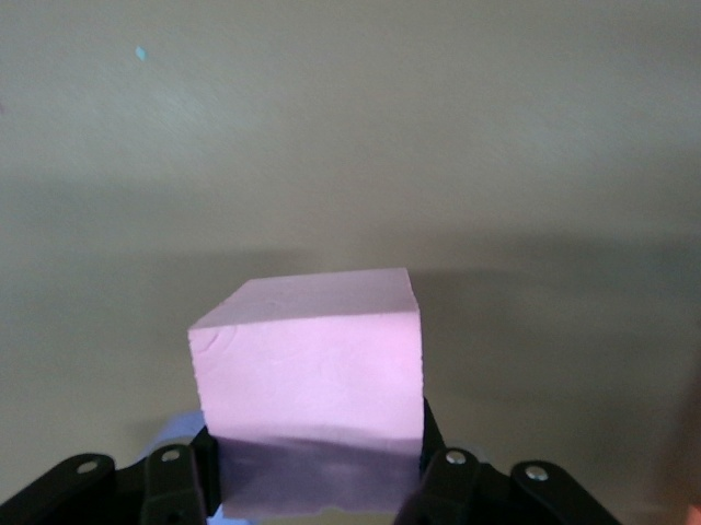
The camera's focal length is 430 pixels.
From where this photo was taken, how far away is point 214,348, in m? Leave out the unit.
0.116
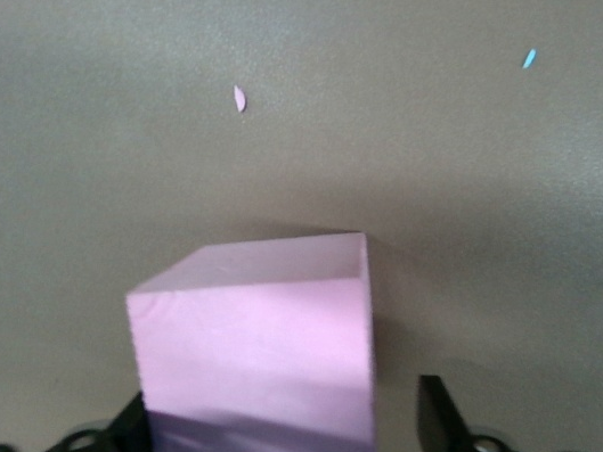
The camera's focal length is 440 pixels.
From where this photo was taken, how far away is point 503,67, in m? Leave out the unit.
0.147
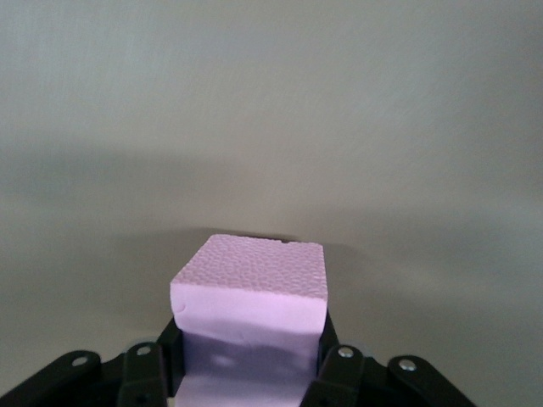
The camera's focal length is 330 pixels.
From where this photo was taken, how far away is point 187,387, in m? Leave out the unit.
0.131
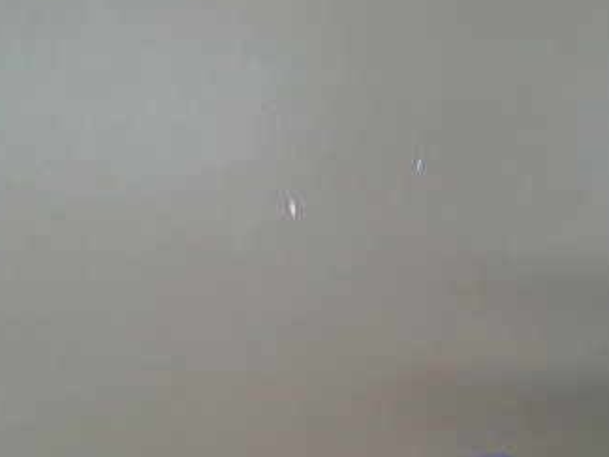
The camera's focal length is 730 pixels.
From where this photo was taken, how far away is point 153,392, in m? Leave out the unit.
0.580
